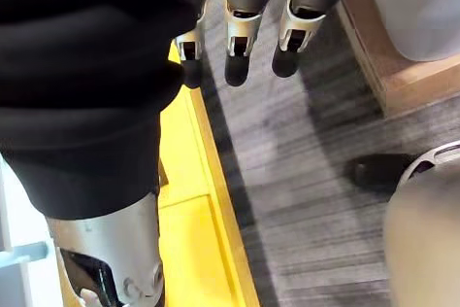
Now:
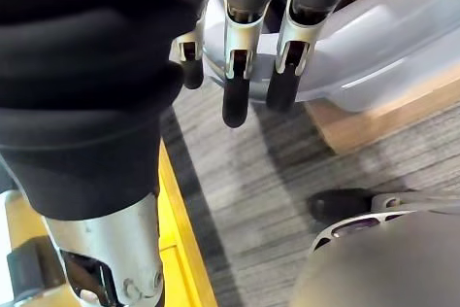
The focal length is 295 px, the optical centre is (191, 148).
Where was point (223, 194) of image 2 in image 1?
[256, 154]
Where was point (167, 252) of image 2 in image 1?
[200, 200]
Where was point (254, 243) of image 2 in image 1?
[284, 203]
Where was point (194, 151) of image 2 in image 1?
[228, 108]
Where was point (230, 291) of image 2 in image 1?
[255, 248]
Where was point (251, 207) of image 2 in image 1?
[285, 167]
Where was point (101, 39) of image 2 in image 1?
on the gripper
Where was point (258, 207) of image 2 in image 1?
[292, 168]
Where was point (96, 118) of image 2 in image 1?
on the gripper
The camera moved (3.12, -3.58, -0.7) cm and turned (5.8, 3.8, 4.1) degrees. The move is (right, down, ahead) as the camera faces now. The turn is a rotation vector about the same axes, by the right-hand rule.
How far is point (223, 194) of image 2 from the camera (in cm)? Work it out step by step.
Match in image 1: (256, 154)
Lens distortion: small
Corrected for the turn = (256, 154) rotated by (-5.8, -3.8, -4.1) degrees = (237, 180)
Parallax in x = 237 - 223 = 14 px
Pixels from centre = 237 - 191 = 46 px
Depth = (focal length · move right - pixels from centre · move ahead) / parallax = (295 · 3.12 - 46 · (-0.7)) / 14 = (920.4 - (-32.2)) / 14 = 952.6 / 14 = 68.0 cm
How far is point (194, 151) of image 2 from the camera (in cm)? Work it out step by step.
Match in image 1: (228, 108)
Lens distortion: small
Corrected for the turn = (228, 108) rotated by (-5.8, -3.8, -4.1) degrees = (206, 136)
Parallax in y = 136 - 151 = -15 px
Pixels from centre = 136 - 148 = -12 px
Depth = (focal length · move down - pixels from centre · move ahead) / parallax = (295 · (-3.58) - (-12) · (-0.7)) / (-15) = (-1056.1 - 8.4) / (-15) = -1064.5 / (-15) = 71.0 cm
